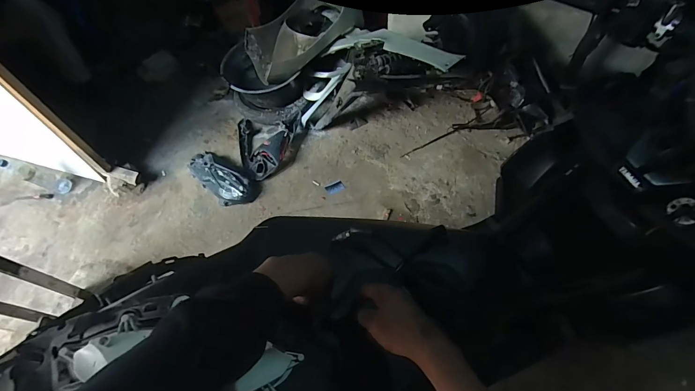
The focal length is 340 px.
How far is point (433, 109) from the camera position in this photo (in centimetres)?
179.2

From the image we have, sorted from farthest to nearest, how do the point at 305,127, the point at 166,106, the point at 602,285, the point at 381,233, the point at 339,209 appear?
1. the point at 166,106
2. the point at 305,127
3. the point at 339,209
4. the point at 602,285
5. the point at 381,233

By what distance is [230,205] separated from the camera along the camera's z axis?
1.592 meters

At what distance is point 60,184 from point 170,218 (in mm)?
623

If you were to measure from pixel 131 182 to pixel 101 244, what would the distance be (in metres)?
0.312

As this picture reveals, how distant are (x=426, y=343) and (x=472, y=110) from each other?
1.649m

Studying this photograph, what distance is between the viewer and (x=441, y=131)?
1.722m

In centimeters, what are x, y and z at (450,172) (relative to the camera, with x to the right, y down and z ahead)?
(48.8, -10.7, 161.0)

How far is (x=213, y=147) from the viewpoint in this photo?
180.5 centimetres

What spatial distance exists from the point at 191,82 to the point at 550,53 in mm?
1926

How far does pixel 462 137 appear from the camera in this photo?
1692 mm

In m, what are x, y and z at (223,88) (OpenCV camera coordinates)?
(-0.729, -0.625, 1.996)

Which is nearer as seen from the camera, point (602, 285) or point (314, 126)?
point (602, 285)

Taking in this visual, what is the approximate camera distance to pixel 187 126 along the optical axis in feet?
6.153

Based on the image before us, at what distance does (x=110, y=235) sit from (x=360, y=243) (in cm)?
151.5

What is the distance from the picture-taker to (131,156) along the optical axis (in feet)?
5.890

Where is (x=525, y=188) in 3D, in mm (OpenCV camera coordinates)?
(489, -20, 933)

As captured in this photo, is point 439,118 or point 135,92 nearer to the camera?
point 439,118

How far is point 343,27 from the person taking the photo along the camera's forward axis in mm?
1609

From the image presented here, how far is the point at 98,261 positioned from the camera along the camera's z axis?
1.501 metres

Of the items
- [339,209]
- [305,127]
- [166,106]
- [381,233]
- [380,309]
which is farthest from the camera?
[166,106]

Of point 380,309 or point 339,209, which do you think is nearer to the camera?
point 380,309

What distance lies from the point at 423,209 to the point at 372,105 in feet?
2.245
